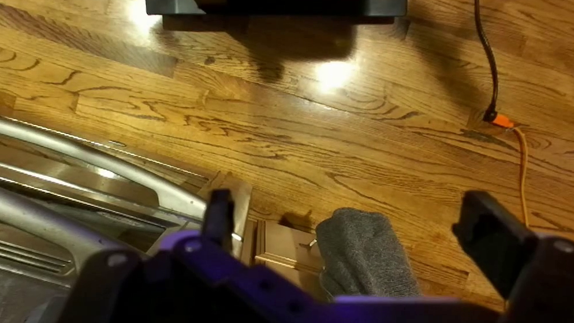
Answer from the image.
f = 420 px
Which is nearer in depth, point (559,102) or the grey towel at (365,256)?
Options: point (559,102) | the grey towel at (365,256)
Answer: the grey towel at (365,256)
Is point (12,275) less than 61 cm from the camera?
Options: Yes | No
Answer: Yes
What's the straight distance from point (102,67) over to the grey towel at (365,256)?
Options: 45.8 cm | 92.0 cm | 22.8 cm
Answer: 92.0 cm
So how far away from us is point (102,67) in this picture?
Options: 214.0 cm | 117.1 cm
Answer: 117.1 cm
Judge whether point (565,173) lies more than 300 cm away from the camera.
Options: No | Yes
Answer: No
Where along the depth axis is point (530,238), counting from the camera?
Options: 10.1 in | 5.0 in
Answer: 5.0 in
